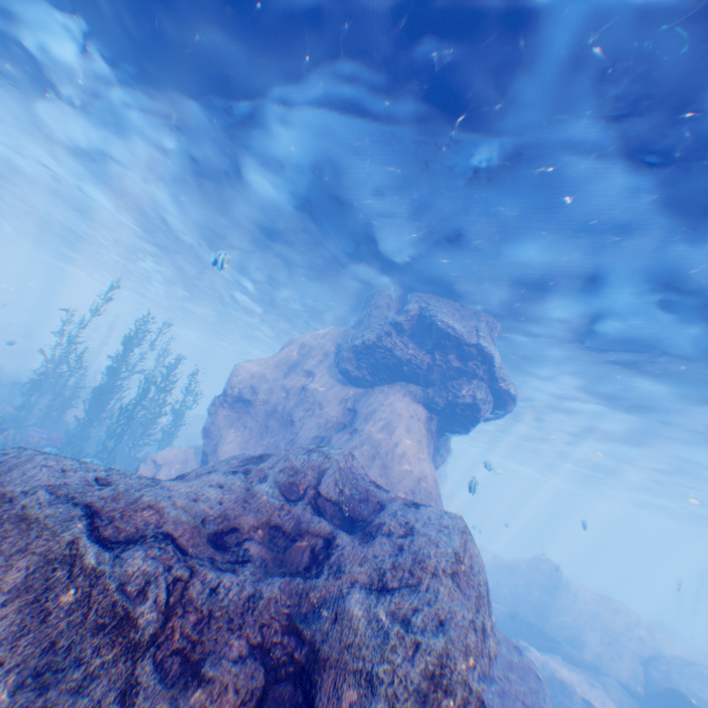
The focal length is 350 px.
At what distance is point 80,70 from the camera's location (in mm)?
10406

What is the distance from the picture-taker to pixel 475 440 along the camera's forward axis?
160 feet

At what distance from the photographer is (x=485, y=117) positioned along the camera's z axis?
7145 millimetres

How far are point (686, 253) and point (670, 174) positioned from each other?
8.28 feet

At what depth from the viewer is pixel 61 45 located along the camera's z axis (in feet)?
32.1

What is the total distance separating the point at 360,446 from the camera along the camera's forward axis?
11547 mm

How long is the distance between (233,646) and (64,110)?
17344 millimetres

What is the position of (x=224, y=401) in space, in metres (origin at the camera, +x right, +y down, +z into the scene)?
(-5.33, 1.93, 14.52)

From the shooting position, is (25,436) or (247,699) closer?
(247,699)

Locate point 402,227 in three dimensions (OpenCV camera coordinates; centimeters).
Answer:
(155, -409, 1144)

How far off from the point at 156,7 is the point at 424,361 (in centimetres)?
1181

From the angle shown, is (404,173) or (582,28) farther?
(404,173)

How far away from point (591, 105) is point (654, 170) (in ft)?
6.32

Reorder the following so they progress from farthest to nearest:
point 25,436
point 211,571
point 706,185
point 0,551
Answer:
1. point 25,436
2. point 706,185
3. point 211,571
4. point 0,551

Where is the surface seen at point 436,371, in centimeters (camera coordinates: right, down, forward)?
(308, 64, 1324)

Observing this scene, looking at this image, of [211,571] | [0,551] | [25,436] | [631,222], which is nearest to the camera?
[0,551]

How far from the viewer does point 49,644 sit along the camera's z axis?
3.05 metres

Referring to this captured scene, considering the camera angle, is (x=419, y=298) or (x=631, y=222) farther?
(x=419, y=298)

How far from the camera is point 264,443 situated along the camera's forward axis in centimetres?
1373

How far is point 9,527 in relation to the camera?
337 cm

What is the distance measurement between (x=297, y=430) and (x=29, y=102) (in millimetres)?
15655

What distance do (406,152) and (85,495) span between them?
29.9 ft

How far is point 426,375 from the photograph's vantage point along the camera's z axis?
13.4m
